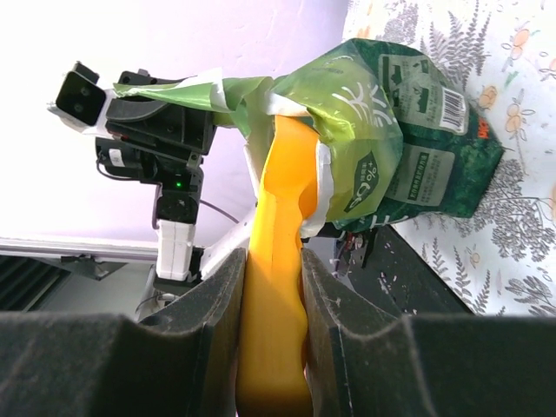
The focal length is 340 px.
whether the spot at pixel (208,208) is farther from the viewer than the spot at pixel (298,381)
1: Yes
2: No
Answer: 1
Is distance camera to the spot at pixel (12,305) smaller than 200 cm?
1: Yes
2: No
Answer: 2
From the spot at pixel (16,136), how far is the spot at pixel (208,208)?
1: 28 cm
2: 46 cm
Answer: 2
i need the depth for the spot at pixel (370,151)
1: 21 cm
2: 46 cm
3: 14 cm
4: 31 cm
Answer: 1
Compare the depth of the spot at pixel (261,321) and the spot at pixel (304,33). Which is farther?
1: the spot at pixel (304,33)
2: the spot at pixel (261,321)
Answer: 1
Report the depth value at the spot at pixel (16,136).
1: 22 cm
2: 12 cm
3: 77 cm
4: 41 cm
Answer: 3
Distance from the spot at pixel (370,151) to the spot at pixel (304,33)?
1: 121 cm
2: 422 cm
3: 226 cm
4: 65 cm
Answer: 4
